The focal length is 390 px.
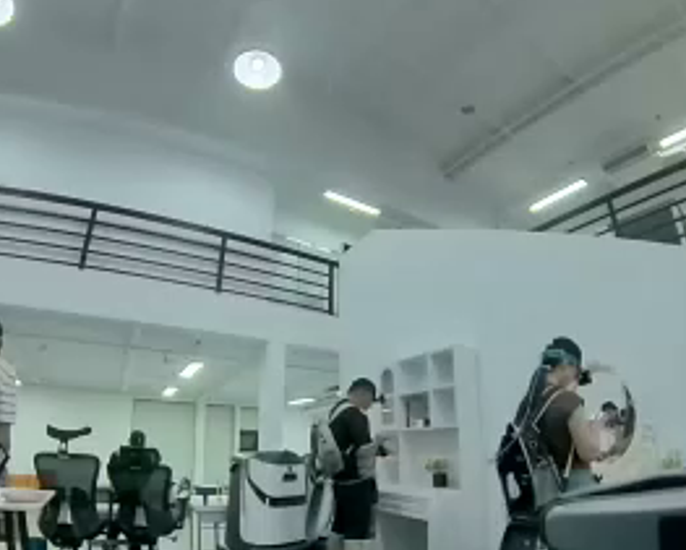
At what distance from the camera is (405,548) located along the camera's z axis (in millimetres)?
2752

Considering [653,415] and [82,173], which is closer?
[653,415]

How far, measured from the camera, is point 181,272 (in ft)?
15.031

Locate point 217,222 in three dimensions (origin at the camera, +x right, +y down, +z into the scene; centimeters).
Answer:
(-163.2, -72.0, 519.0)

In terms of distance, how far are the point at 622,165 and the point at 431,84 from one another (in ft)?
12.736

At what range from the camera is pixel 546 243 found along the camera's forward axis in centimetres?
313.4

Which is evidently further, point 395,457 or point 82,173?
point 82,173

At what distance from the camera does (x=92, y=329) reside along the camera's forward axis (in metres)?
4.072

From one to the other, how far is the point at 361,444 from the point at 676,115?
7456mm

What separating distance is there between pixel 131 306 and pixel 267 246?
188.0 centimetres

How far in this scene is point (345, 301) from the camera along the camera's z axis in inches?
204.98

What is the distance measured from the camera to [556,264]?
2.996 m

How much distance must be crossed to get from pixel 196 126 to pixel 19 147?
2381 mm

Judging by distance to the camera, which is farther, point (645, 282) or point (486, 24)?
point (486, 24)

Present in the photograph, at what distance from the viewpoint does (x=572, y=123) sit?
6.261m

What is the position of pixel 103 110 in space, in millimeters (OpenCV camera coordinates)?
(-3115, -2311, 4839)

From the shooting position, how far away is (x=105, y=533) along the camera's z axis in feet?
8.437

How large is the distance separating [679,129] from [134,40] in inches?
335.07

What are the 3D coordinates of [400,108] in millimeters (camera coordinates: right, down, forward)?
(881, -2647, 6238)

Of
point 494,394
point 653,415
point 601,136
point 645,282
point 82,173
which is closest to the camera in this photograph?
point 653,415

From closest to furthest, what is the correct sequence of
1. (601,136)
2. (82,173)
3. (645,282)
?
(645,282), (82,173), (601,136)

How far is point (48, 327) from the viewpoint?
3917mm

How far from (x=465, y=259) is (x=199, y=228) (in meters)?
3.135
